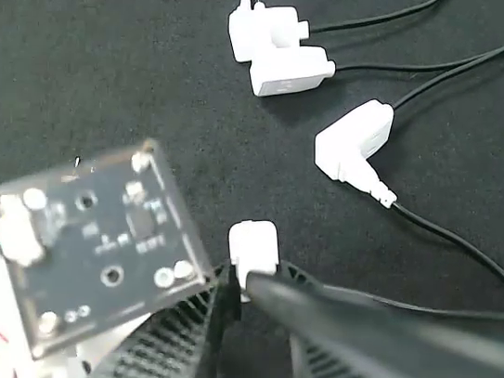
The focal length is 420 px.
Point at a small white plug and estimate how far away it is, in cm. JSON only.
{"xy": [293, 70], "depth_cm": 27.3}
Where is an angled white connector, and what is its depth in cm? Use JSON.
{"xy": [344, 145], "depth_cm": 24.6}
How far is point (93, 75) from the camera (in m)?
0.316
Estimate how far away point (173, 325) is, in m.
0.101
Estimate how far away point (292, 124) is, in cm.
28.0
